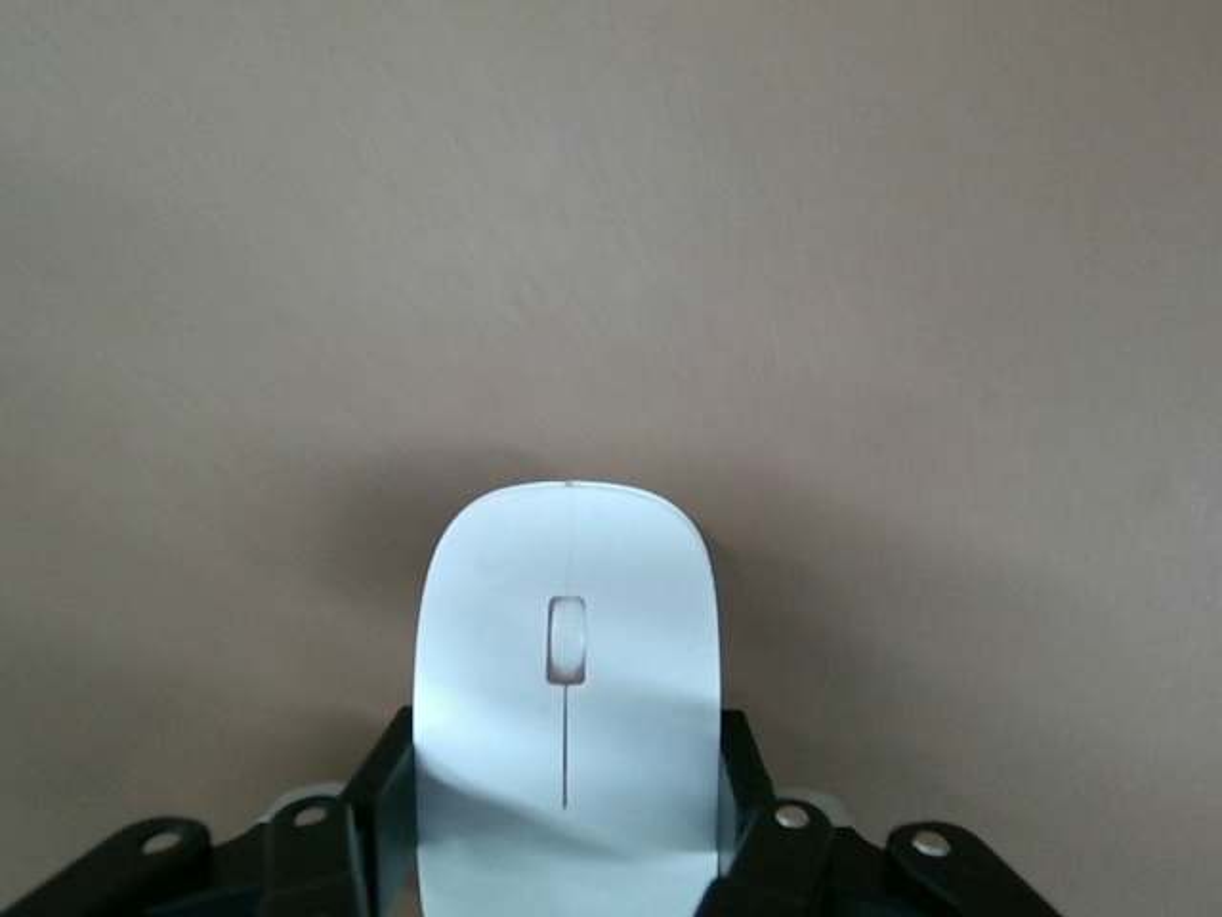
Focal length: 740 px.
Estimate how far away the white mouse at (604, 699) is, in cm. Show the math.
Physical size ≈ 5.8 cm
Edge pixels: (413, 699), (718, 699)
Apparent size = 718 - 413 = 305 px
Depth = focal length * physical size / apparent size = 740 * 5.8 / 305 = 14.1 cm
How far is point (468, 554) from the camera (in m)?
0.145
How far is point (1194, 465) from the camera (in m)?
0.180
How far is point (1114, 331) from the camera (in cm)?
17.7
